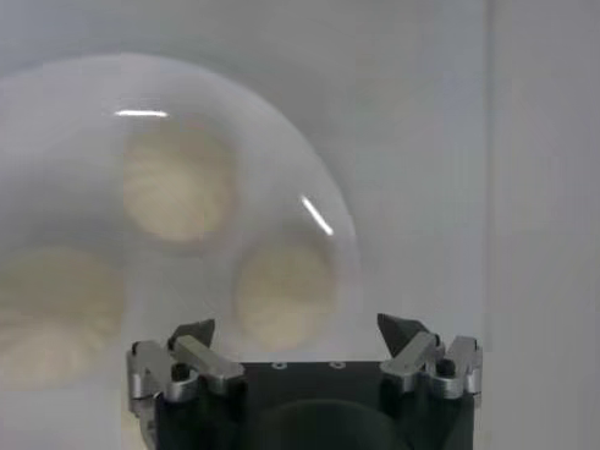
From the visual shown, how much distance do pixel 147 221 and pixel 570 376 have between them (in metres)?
0.390

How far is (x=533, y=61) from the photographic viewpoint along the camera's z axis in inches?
17.11

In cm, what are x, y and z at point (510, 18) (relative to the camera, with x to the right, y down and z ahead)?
(23.6, -23.1, 46.4)

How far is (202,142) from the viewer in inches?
11.33

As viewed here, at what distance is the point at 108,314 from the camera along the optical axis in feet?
0.840

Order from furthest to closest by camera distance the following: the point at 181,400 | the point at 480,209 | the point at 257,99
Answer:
the point at 480,209 > the point at 257,99 > the point at 181,400

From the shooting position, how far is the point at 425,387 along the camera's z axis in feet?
0.518

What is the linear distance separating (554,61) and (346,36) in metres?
0.216

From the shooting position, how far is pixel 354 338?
33.0 centimetres

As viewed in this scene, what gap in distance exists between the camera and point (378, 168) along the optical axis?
381 mm

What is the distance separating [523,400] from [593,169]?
0.230 meters

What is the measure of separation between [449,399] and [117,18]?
309 mm

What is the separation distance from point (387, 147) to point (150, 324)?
0.262 m

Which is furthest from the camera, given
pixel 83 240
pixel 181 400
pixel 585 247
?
pixel 585 247

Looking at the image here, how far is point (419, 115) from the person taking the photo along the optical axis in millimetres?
412

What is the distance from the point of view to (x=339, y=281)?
1.072ft

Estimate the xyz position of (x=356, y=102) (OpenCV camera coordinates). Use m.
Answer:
(0.051, -0.113, 0.375)

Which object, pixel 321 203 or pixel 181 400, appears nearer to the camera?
pixel 181 400

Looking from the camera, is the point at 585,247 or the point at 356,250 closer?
the point at 356,250

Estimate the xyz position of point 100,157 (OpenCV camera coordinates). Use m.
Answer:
(-0.130, -0.044, 0.257)

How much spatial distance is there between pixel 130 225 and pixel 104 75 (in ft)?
0.318

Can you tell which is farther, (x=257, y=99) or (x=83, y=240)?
(x=257, y=99)

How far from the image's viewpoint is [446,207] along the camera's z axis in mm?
420
